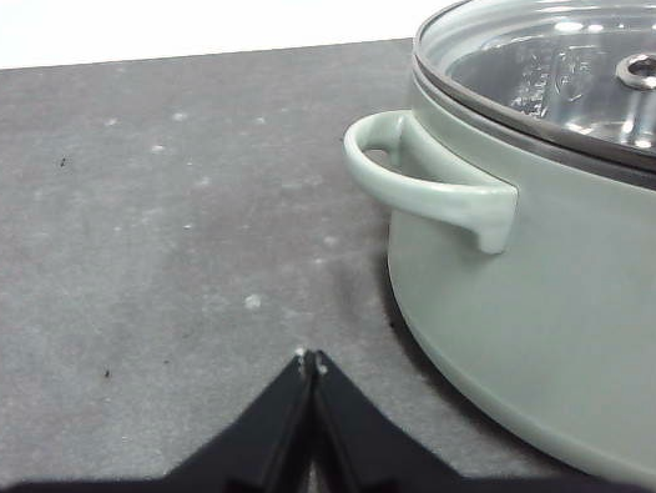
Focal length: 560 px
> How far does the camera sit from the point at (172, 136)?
roughly 20.2 inches
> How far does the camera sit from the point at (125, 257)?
roughly 14.2 inches
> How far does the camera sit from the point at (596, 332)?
roughly 7.1 inches
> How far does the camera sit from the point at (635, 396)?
roughly 7.2 inches
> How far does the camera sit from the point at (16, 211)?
roughly 16.1 inches
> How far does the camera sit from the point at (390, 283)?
roughly 12.5 inches
